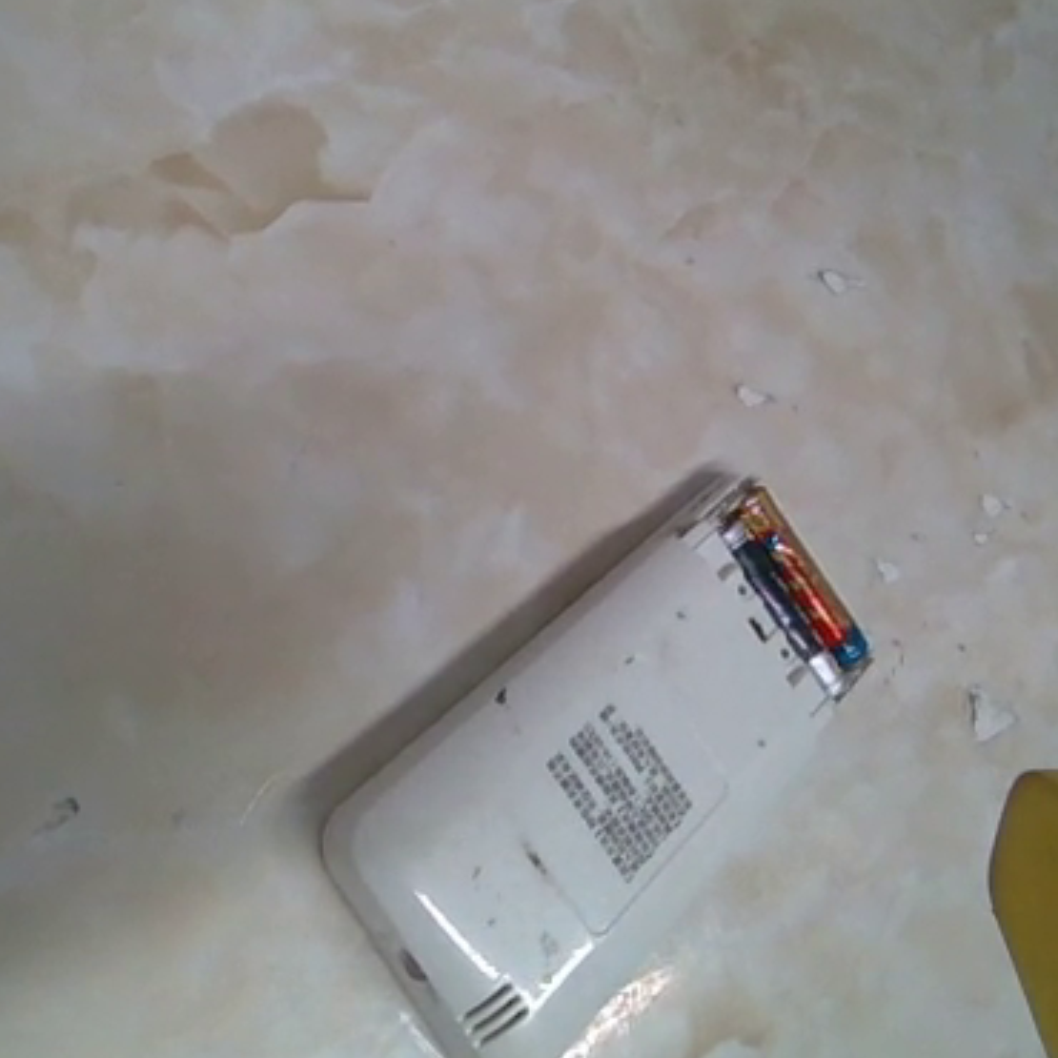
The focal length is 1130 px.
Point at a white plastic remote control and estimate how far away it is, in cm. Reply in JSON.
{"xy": [564, 813], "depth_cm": 19.5}
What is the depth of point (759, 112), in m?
0.31
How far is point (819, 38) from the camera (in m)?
0.33
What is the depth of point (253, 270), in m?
0.22
